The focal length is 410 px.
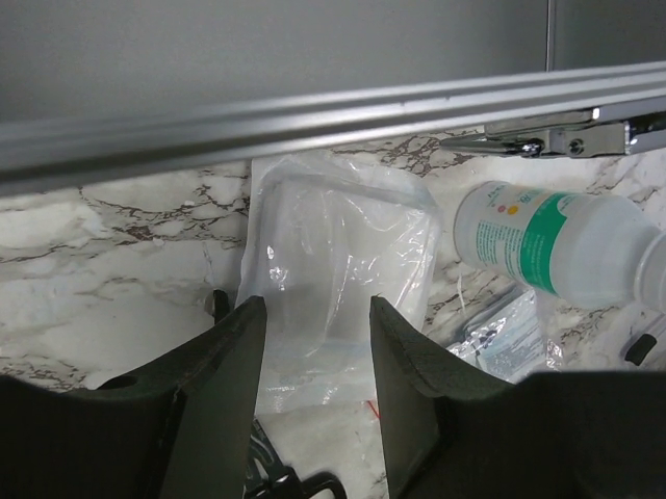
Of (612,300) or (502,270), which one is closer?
(612,300)

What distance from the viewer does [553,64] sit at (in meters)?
0.201

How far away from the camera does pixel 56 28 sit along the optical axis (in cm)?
12.1

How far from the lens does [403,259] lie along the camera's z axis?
0.590 feet

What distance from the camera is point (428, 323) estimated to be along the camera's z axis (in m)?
0.212

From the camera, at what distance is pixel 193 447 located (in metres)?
0.074

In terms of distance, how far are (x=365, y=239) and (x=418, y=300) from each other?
0.043 m

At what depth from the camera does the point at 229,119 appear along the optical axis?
34 millimetres

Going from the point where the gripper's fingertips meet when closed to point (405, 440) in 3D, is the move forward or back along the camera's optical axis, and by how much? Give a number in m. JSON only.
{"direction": "back", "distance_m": 0.069}

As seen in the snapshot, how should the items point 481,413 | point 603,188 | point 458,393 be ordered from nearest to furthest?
point 481,413 → point 458,393 → point 603,188

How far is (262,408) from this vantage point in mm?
180

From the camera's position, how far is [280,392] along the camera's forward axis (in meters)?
0.182

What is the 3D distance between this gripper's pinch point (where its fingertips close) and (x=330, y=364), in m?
0.052

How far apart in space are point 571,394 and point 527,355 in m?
0.222

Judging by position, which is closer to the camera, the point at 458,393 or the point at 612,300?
the point at 458,393

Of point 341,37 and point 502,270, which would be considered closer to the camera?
point 341,37

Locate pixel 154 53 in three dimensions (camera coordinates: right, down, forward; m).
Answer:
(-0.060, -0.066, 0.133)

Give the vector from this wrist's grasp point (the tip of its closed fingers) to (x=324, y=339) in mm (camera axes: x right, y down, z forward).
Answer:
(1, 18, 26)

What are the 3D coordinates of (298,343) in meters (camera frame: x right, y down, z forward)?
(-0.016, 0.037, 0.171)

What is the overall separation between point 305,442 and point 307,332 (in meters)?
0.063

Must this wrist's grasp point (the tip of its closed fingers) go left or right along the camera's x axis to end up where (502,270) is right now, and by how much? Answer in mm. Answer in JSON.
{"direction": "right", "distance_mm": 83}

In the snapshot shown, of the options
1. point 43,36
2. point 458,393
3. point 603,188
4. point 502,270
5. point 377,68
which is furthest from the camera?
point 603,188

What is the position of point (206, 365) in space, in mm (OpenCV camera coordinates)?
(-27, 23, 86)

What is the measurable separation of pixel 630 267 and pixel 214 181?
0.148 metres

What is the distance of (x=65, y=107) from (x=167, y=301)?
72mm

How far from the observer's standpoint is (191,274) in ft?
0.504

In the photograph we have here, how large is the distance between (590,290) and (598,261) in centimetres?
1.3
